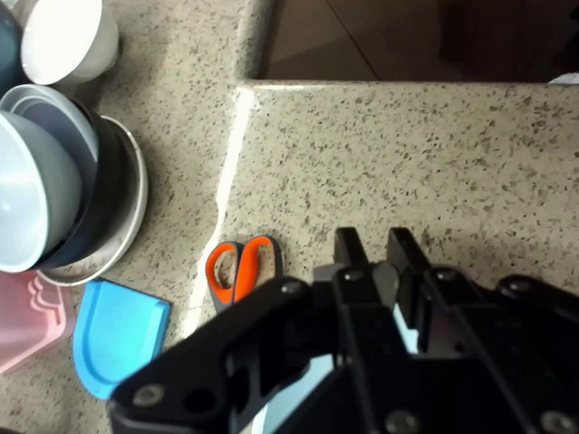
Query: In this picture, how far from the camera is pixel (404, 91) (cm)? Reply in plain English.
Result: Pixel (404, 91) sits 34.3 centimetres from the camera.
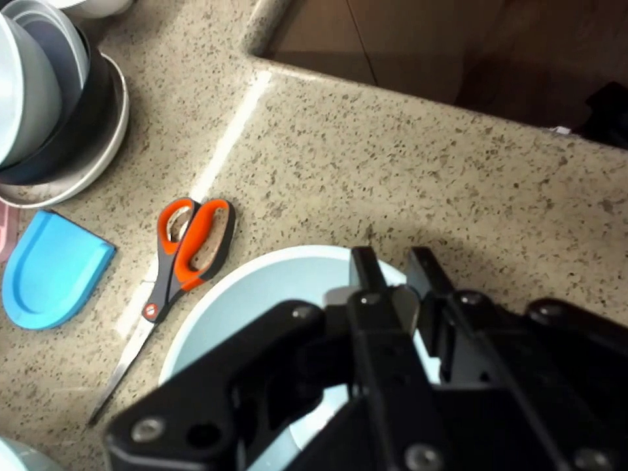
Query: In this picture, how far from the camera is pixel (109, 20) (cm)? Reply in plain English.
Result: Pixel (109, 20) sits 55.4 centimetres from the camera.
